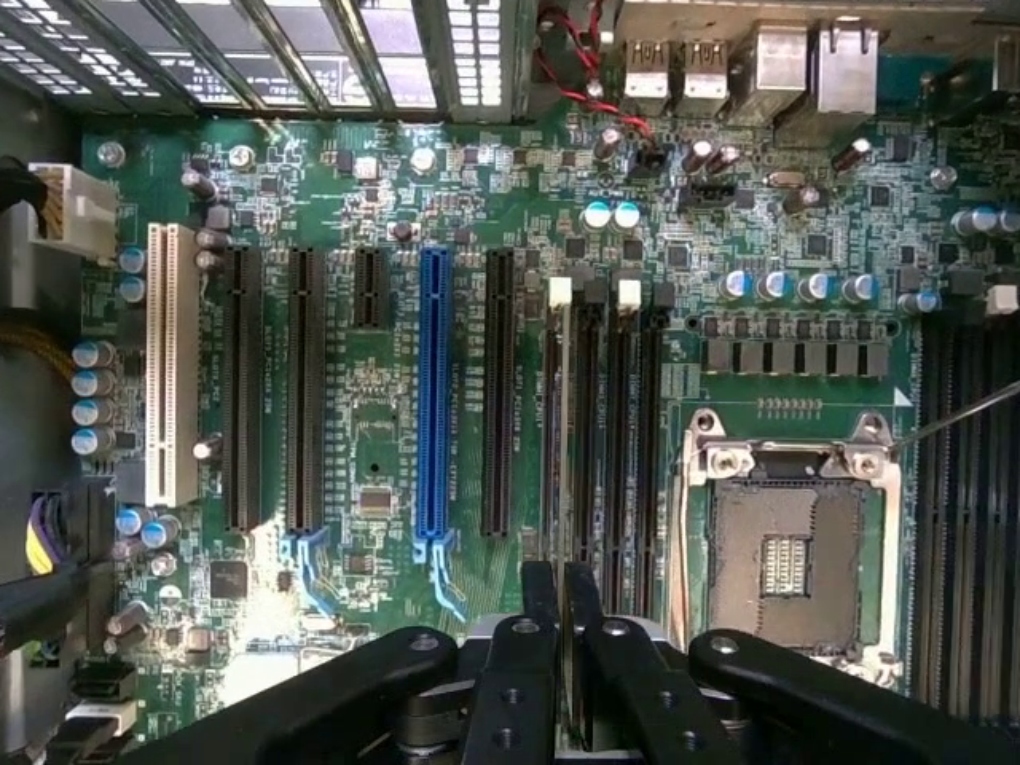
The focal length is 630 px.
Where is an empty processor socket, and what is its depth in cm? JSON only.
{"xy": [788, 541], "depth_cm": 20.5}
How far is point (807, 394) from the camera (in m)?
0.205
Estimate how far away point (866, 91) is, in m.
0.174
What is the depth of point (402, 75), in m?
0.175
